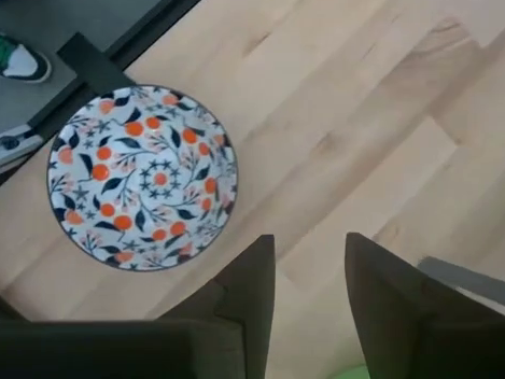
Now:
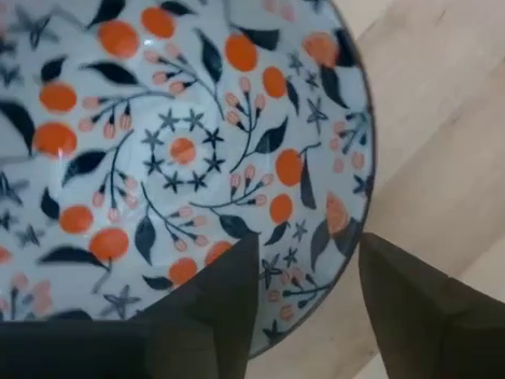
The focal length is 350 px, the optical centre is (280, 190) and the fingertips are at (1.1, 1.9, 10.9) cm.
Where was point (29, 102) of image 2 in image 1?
[92, 155]
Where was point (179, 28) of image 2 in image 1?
[162, 125]
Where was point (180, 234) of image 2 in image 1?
[157, 219]
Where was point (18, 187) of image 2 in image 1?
[85, 193]
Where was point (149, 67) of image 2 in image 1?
[146, 140]
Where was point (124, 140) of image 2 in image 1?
[131, 173]
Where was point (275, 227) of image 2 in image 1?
[204, 212]
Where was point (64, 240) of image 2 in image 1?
[102, 219]
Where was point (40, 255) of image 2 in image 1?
[94, 223]
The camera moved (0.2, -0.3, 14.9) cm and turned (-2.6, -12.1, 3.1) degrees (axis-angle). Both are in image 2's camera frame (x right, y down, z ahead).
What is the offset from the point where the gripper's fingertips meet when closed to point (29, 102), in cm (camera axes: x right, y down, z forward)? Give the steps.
In image 1: (92, 155)
Lens distortion: small
Corrected for the turn = (92, 155) rotated by (2.6, 12.1, -3.1) degrees = (176, 150)
Shift in x = 176 - 29 = 147 px
Pixels from centre = 176 - 280 = -104 px
Depth = (focal length * move right - pixels from centre * move ahead) / shift = (350 * 0.2 - (-104) * 14.9) / 147 = (70 - (-1549.6)) / 147 = 1619.6 / 147 = 11.0 cm
Right of the camera = (x - centre x) * depth / focal length = (29 - 280) * 11.0 / 350 = -7.9 cm
Down from the camera = (y - centre y) * depth / focal length = (102 - 190) * 11.0 / 350 = -2.8 cm
From the fingertips = (right, down, depth) - fingertips = (-7.9, -2.8, 11.0) - (1.1, 1.9, 10.9) = (-9.0, -4.7, 0.1) cm
Between the fingers? no
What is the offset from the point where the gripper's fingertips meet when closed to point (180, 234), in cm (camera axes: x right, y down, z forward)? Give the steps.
In image 1: (157, 219)
Lens distortion: small
Corrected for the turn = (157, 219) rotated by (2.6, 12.1, -3.1) degrees = (237, 206)
Shift in x = 237 - 180 = 57 px
Pixels from centre = 237 - 280 = -43 px
Depth = (focal length * move right - pixels from centre * move ahead) / shift = (350 * 0.2 - (-43) * 14.9) / 57 = (70 - (-640.7)) / 57 = 710.7 / 57 = 12.5 cm
Right of the camera = (x - centre x) * depth / focal length = (180 - 280) * 12.5 / 350 = -3.6 cm
Down from the camera = (y - centre y) * depth / focal length = (234 - 190) * 12.5 / 350 = 1.6 cm
From the fingertips = (right, down, depth) - fingertips = (-3.6, 1.6, 12.5) - (1.1, 1.9, 10.9) = (-4.7, -0.3, 1.6) cm
Between the fingers? no
